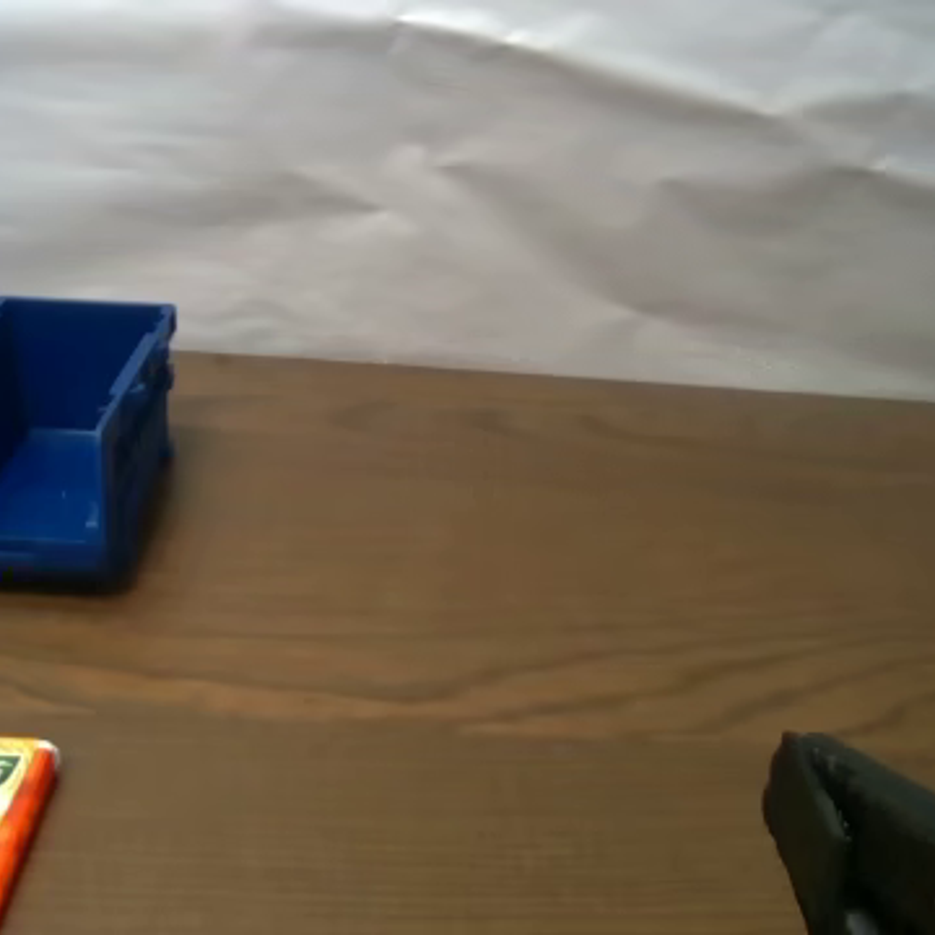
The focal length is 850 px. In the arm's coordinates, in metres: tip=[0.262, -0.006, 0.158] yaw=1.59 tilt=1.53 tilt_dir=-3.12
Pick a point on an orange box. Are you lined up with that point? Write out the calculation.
Orange box: pixel (19, 757)
Where the gripper would land if it went straight down: below the image
Error right in the image ≈ -0.113 m
Error up in the image ≈ 0.121 m
Image right, in the arm's axes = (cos(yaw), sin(yaw)) = (cos(1.59), sin(1.59)) = (-0.019, 1.000)
Image up, in the arm's axes = (-sin(yaw), cos(yaw)) = (-1.000, -0.019)
Move = error right × image right + error up × image up = -0.113 × (-0.019, 1.000) + 0.121 × (-1.000, -0.019) = (-0.119, -0.115) m
Goal = tip + move = (0.262, -0.006) + (-0.119, -0.115) = (0.143, -0.121) m
Distance to move = √((-0.119)² + (-0.115)²) = 0.165 m
Lined up (within 0.02 m)? 0.165 ≥ 0.02, so no
